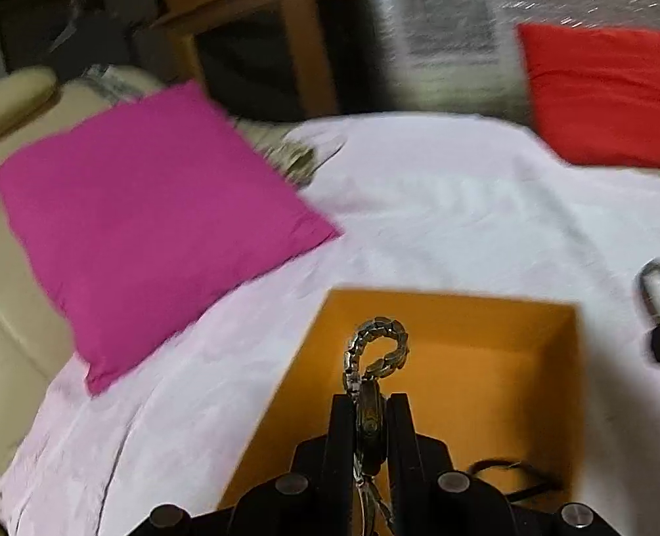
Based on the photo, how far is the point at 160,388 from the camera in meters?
0.382

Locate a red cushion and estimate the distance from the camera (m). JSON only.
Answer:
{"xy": [606, 95], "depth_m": 0.663}

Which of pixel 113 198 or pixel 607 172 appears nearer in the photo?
pixel 113 198

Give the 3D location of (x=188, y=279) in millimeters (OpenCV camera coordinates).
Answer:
(-164, 12, 447)

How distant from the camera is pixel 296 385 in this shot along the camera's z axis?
0.282 meters

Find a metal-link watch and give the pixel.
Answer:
[373, 371]

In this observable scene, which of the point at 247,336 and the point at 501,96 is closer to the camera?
the point at 247,336

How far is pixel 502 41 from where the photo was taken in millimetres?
834

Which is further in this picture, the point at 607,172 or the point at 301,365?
the point at 607,172

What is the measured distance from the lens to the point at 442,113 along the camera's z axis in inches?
39.89

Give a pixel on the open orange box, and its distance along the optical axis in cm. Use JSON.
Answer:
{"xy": [494, 351], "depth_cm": 30.4}

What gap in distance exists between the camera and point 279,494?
0.067 metres

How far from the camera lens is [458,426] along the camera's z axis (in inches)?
10.35

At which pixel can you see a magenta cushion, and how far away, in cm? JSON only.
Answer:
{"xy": [147, 220], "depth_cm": 44.7}

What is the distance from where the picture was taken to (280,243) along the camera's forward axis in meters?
0.516

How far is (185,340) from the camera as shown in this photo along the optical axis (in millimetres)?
434

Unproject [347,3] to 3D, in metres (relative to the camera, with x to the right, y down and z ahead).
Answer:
(0.030, -0.702, 0.901)

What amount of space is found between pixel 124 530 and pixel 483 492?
33.7cm

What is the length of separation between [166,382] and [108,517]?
0.513ft

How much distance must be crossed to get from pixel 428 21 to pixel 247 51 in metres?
0.457

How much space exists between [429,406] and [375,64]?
0.960m
